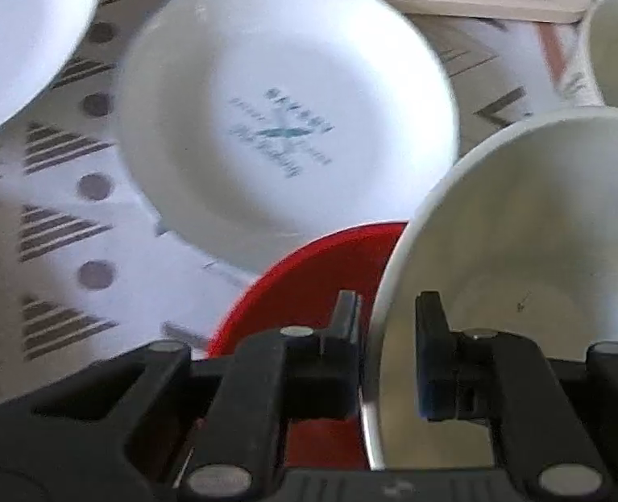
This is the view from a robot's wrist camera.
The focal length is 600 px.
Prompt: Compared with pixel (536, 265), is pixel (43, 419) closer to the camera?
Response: yes

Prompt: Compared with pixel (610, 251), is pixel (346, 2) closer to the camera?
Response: no

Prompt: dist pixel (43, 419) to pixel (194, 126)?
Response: 240 mm

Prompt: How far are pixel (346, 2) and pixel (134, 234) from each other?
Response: 167 mm

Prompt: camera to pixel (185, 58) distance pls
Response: 296 mm

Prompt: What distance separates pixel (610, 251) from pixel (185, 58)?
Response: 222 mm

